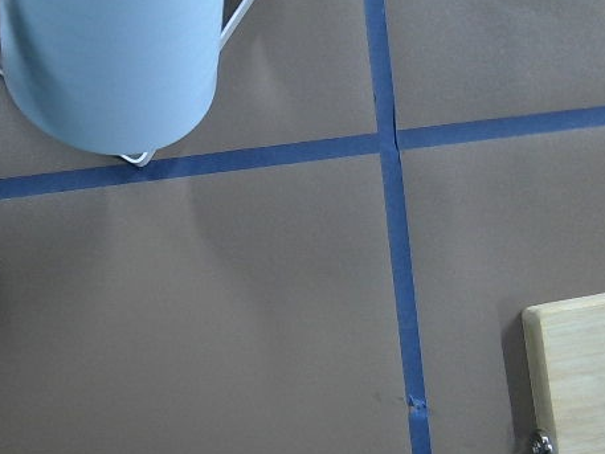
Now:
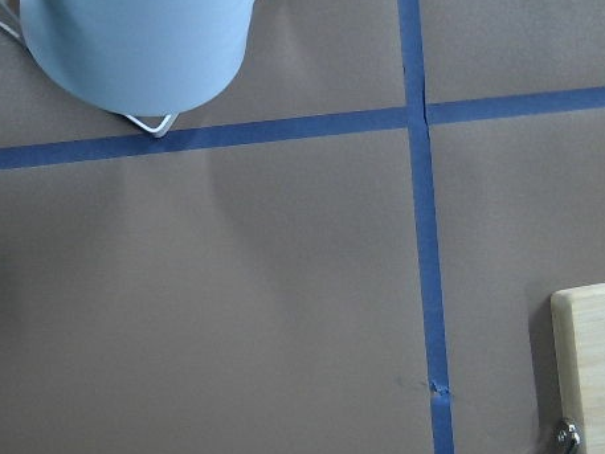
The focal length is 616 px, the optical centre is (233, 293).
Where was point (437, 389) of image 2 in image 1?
[414, 404]
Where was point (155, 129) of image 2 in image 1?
[137, 159]
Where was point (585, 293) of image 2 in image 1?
[553, 309]
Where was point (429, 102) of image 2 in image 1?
[400, 128]
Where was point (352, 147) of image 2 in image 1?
[327, 173]
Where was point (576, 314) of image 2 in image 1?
[545, 329]
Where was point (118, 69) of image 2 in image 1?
[91, 114]
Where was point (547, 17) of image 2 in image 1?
[511, 45]
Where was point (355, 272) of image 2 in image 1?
[332, 292]
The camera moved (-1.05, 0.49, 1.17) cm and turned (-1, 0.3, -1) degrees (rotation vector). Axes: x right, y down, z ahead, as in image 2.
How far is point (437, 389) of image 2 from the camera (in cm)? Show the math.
In image 1: (414, 404)
Lens distortion: small
Corrected for the turn = (414, 404) rotated by (1, -0.3, 1) degrees = (408, 396)
Shift in x = 408 - 437 = -29 px
Pixels from centre = 408 - 233 = 175 px
Depth = (focal length · move right - pixels from centre · move ahead) / shift = (616 · (-1.05) - 175 · 1.17) / (-29) = (-646.8 - 204.75) / (-29) = -851.55 / (-29) = 29.4 cm
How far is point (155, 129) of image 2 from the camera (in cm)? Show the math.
In image 1: (137, 159)
Lens distortion: small
Corrected for the turn = (137, 159) rotated by (1, -0.3, 1) degrees = (136, 146)
Shift in x = 136 - 155 = -19 px
Pixels from centre = 136 - 233 = -97 px
Depth = (focal length · move right - pixels from centre · move ahead) / shift = (616 · (-1.05) - (-97) · 1.17) / (-19) = (-646.8 - (-113.49)) / (-19) = -533.31 / (-19) = 28.1 cm
